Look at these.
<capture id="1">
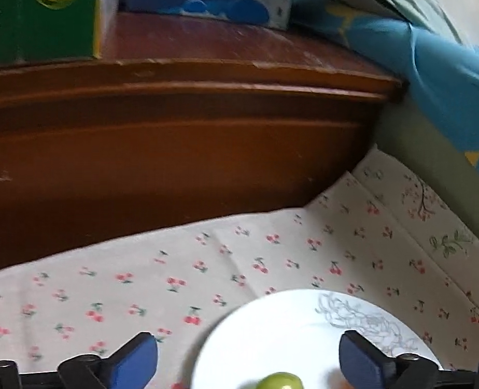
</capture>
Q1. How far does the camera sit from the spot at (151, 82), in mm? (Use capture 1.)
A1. 291mm

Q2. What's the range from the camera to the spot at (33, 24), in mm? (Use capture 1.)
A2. 234mm

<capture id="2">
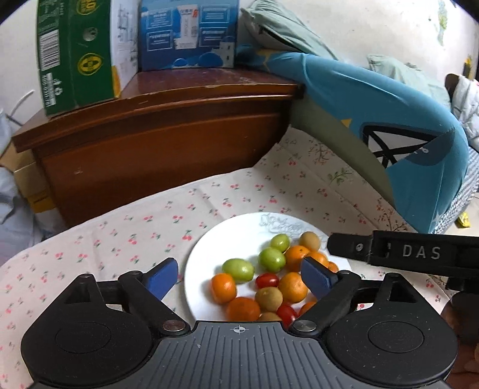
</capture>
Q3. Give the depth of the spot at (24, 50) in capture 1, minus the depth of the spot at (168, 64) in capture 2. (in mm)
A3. -202mm

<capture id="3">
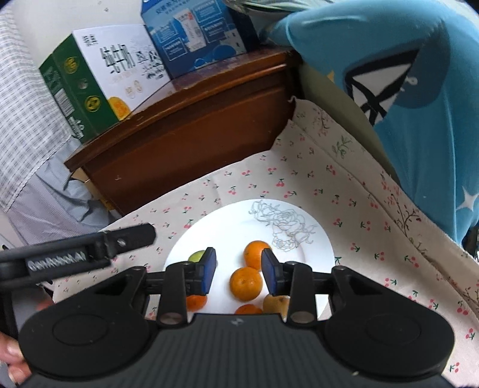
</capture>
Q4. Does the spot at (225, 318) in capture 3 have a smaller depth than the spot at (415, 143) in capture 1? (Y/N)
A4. Y

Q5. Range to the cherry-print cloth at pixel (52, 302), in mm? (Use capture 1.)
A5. 274mm

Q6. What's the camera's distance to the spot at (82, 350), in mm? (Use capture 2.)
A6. 40mm

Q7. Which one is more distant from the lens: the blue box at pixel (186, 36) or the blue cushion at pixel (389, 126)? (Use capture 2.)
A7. the blue box

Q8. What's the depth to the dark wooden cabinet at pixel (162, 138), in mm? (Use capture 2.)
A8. 322mm

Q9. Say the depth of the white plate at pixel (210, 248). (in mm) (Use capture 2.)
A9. 271mm

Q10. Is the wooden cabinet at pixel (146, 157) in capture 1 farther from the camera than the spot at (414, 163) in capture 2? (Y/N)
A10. Y

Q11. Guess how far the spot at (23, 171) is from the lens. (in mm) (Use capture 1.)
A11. 304mm

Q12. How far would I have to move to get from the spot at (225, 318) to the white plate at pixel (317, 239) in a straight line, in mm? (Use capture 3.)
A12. 195mm

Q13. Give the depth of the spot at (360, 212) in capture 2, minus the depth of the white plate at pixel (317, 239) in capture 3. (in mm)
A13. 77mm

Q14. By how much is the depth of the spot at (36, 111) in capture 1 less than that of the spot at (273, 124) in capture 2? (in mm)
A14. 116mm

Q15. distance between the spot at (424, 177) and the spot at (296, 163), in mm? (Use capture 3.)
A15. 229mm

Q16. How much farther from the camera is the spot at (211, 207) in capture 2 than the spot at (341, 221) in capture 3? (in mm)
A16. 93mm

